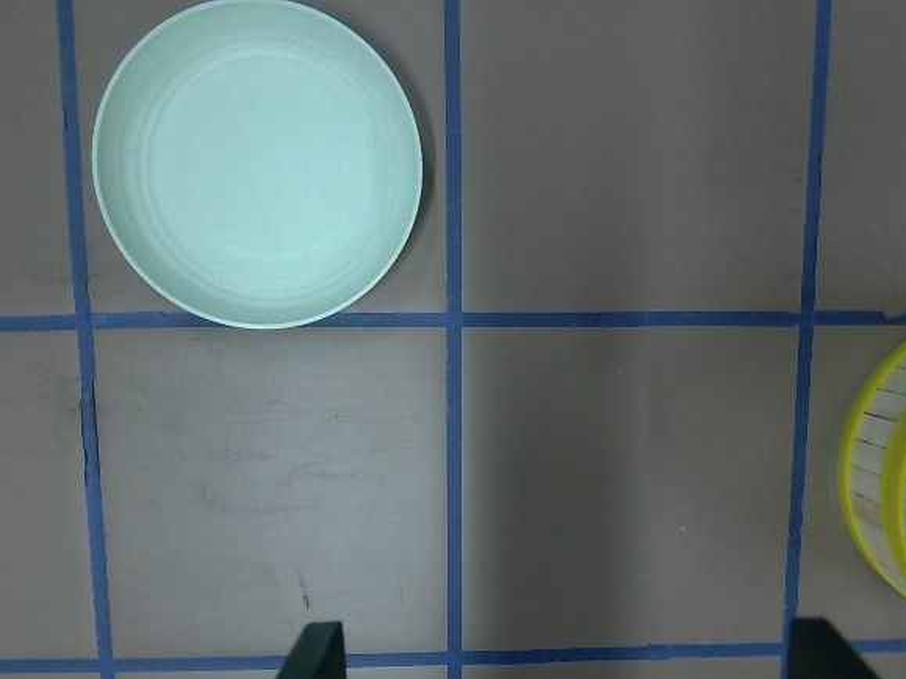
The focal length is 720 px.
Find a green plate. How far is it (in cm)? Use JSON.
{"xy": [258, 146], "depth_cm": 46.5}
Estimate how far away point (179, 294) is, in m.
0.456
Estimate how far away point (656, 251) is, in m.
0.490
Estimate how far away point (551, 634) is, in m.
0.517
